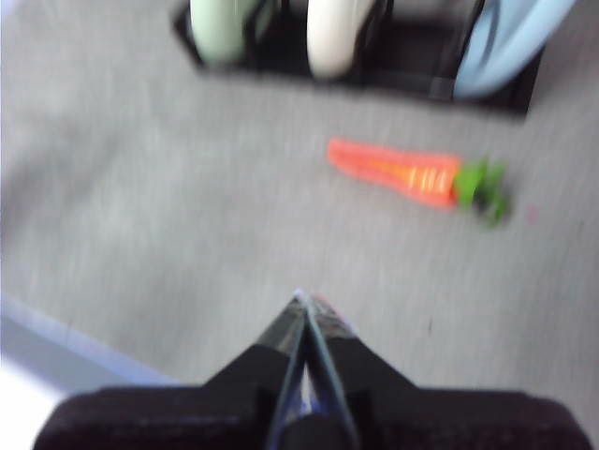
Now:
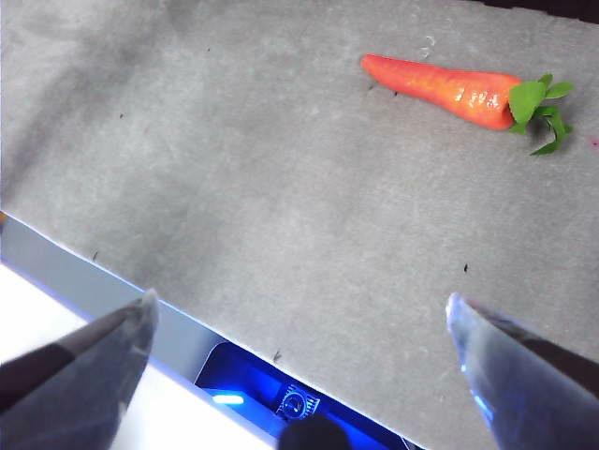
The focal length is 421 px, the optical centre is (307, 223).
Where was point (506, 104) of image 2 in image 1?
[452, 186]
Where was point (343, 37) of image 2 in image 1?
[309, 133]
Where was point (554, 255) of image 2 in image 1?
[507, 315]
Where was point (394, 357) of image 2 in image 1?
hidden
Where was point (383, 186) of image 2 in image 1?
[351, 258]
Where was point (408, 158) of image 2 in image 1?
[372, 234]
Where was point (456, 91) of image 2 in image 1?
[409, 176]
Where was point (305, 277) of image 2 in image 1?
hidden
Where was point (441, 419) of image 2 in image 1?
out of view
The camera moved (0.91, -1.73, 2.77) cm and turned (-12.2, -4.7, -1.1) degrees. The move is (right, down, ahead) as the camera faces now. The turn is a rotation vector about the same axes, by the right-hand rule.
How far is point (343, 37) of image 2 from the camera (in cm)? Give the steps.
Match in image 1: (309, 133)
Lens distortion: small
Corrected for the turn = (309, 133) rotated by (12.2, 4.7, 1.1) degrees = (348, 33)
Disparity in x = 348 − 343 = 5 px, too small to triangulate
Estimated depth ≈ 41.2 cm
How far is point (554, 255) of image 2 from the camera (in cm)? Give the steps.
Match in image 1: (507, 315)
Lens distortion: small
Corrected for the turn = (507, 315) rotated by (12.2, 4.7, 1.1) degrees = (545, 230)
Disparity in y = 230 − 255 = -25 px
Pixels from centre = 230 − 223 = 7 px
Depth = (focal length × move down − pixels from centre × move ahead) ÷ disparity = (421 × (-1.73) − 7 × 2.77) ÷ (-25) = (-728.33 − 19.39) ÷ (-25) = -747.72 ÷ (-25) = 29.9 cm
